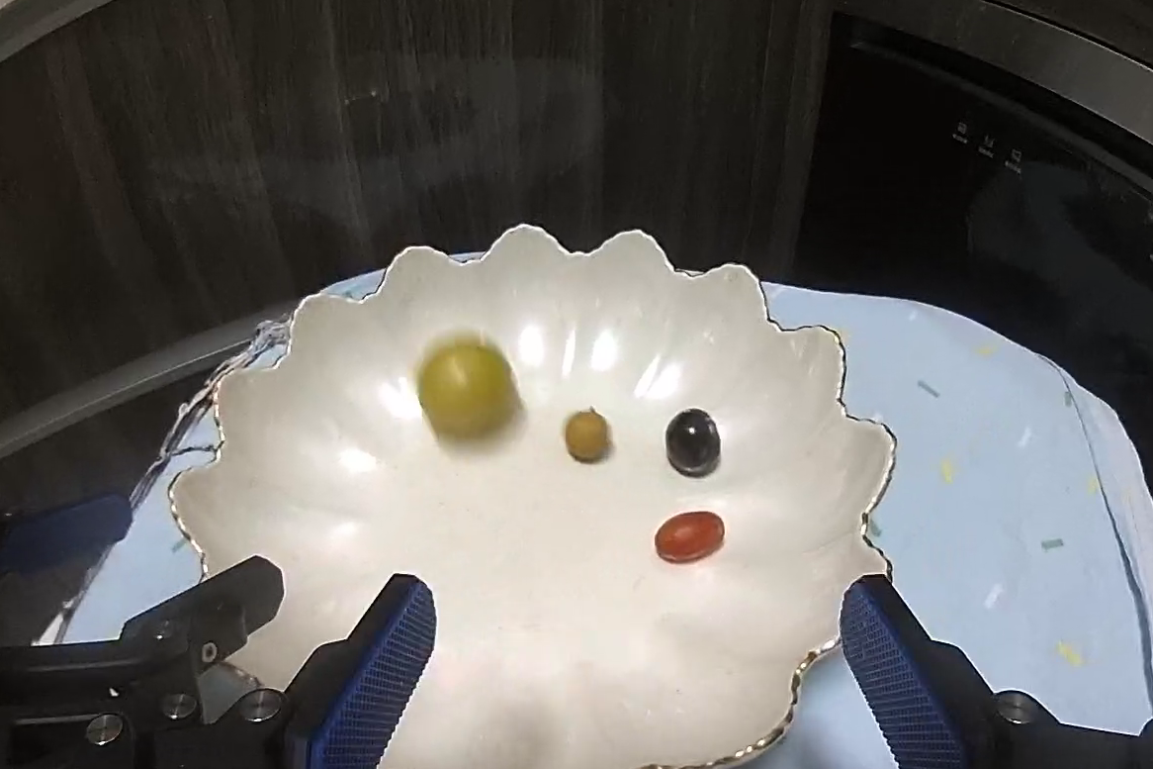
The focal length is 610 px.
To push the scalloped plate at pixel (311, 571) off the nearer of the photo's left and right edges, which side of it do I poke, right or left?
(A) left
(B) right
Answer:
(B) right
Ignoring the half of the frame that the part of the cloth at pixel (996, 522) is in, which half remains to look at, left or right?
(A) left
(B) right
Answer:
(A) left
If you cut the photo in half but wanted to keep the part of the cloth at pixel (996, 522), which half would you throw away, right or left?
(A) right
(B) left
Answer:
(B) left
